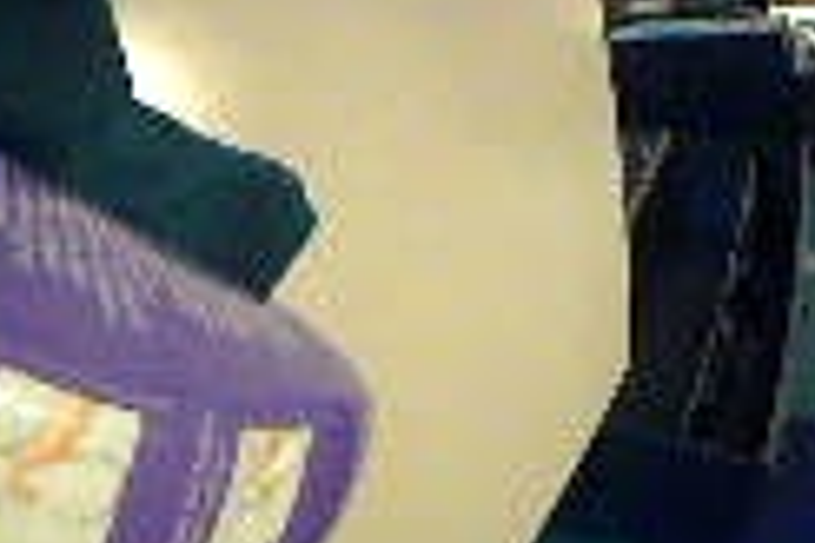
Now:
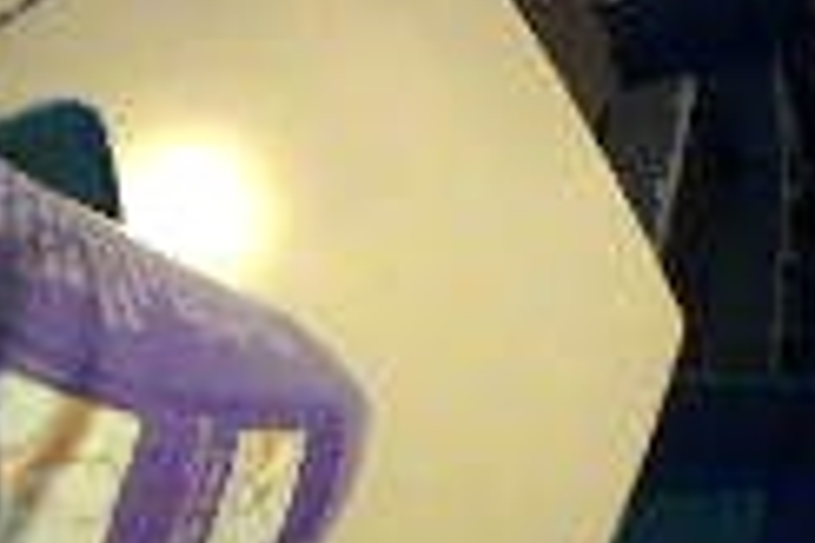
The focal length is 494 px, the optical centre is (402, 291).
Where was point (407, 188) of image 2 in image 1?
[449, 96]
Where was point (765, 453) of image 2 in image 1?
[651, 510]
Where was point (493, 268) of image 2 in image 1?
[503, 230]
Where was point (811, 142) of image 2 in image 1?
[762, 232]
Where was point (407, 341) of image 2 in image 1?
[398, 280]
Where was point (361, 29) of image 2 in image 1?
out of view
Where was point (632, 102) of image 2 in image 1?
hidden
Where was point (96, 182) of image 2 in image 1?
out of view
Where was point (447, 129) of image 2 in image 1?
[503, 54]
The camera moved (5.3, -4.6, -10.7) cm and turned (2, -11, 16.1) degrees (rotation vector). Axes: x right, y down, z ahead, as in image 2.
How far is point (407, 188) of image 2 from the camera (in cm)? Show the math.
Match in image 1: (449, 96)
Lens distortion: too large to triangulate
Depth by eye ~ 43.6 cm
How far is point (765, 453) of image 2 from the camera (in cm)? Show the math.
Match in image 1: (651, 510)
Lens distortion: too large to triangulate
Depth by eye ~ 117.2 cm
